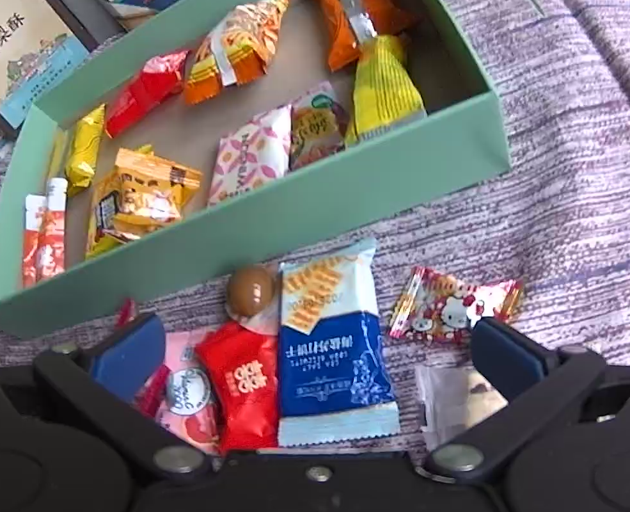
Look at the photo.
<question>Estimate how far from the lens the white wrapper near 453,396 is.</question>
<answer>181 mm</answer>
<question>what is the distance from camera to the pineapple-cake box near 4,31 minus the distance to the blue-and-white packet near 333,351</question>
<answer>231 mm</answer>
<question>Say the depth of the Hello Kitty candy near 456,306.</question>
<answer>194 mm</answer>
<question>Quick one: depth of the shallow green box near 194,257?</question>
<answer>253 mm</answer>
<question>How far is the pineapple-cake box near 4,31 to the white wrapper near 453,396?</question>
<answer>599 mm</answer>
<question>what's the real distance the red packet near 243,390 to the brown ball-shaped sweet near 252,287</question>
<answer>52 mm</answer>
